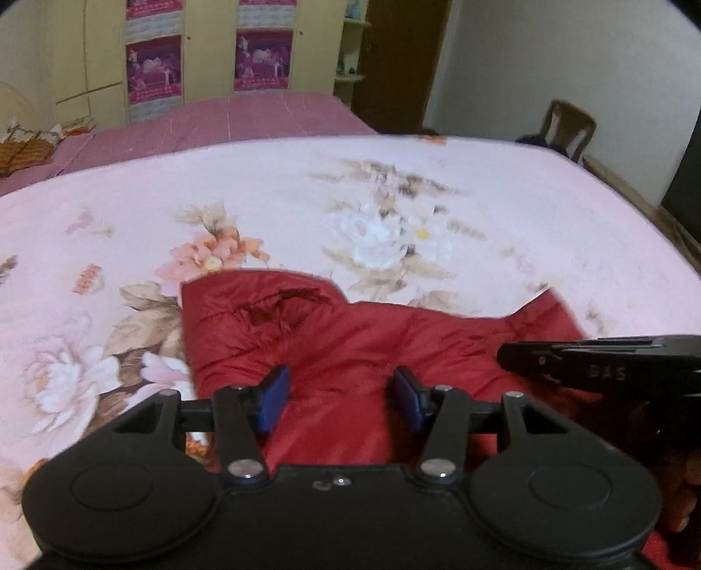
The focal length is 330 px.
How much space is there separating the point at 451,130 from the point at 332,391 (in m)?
3.172

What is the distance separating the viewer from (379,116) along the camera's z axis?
2708mm

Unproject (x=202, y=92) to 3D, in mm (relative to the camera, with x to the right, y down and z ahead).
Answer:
(-929, -1328, 1693)

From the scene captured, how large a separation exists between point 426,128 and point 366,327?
11.311ft

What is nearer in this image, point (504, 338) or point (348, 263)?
point (504, 338)

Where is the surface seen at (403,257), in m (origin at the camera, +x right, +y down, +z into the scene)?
(0.051, -0.029, 0.267)

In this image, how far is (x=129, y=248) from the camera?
232mm

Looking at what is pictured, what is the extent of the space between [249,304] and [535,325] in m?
0.193

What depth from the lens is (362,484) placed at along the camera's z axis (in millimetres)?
56

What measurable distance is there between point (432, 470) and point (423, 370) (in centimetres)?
10.2

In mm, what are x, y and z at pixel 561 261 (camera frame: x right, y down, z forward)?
(251, -36, 306)

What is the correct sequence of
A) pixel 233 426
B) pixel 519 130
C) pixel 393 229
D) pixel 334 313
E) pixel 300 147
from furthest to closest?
pixel 519 130 > pixel 300 147 > pixel 393 229 > pixel 334 313 > pixel 233 426

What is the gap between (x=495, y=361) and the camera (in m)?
0.166

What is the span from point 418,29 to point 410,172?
283.6 cm

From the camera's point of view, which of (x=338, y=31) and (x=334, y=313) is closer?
(x=334, y=313)

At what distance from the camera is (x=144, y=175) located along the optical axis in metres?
0.315

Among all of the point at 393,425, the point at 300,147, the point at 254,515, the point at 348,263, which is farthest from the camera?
the point at 300,147

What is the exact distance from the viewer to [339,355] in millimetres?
154

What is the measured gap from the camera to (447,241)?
29.5 centimetres

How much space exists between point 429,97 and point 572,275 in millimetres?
3199

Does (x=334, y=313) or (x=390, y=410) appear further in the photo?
(x=334, y=313)

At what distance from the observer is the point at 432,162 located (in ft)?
1.410

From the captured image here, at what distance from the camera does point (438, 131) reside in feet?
9.487
